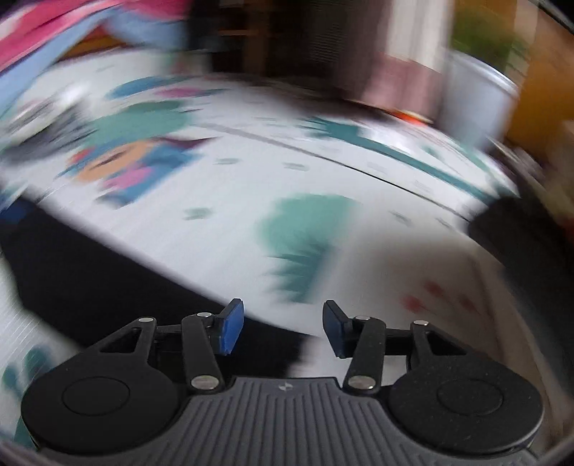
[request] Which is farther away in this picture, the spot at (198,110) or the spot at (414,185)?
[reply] the spot at (198,110)
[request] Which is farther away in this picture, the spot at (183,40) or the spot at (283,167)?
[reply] the spot at (183,40)
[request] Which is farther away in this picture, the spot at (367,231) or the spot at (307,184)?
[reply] the spot at (307,184)
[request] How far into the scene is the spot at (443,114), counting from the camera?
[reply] 86 cm
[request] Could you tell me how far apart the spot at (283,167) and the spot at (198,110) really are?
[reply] 37 cm
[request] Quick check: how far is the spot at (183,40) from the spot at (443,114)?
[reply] 116 cm
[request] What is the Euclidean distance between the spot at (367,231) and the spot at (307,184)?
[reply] 12 cm
